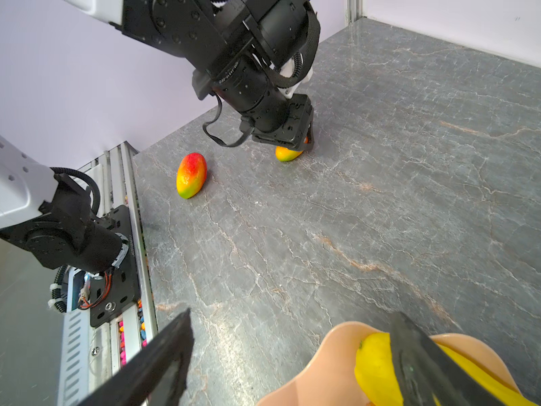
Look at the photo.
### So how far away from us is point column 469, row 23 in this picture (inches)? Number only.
16.2

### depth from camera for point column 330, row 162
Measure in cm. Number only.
37.2

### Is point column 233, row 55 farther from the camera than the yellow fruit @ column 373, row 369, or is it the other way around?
point column 233, row 55

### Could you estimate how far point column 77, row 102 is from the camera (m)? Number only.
0.536

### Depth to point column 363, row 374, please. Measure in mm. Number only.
162

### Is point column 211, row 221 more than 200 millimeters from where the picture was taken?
Yes.

